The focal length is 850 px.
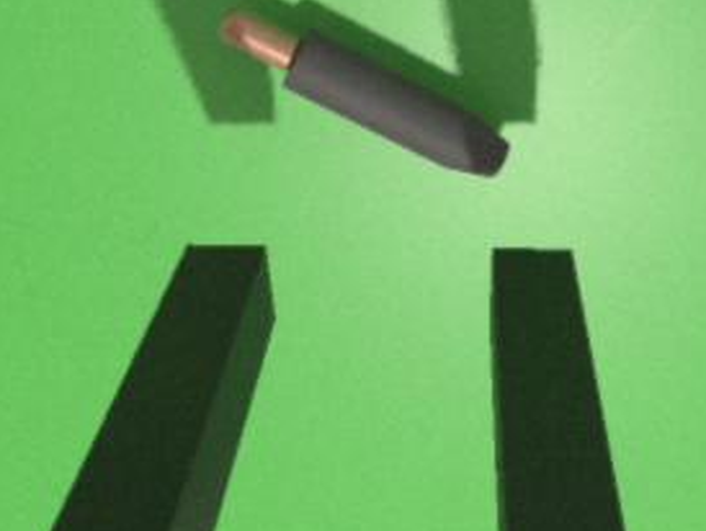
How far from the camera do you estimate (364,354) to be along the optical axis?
0.162m

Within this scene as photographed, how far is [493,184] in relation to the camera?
0.136 metres

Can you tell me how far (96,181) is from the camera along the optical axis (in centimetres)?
14.3

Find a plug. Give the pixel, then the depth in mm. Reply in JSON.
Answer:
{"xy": [372, 94], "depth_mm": 118}

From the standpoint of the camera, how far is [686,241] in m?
0.139

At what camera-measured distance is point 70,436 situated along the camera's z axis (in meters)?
0.184
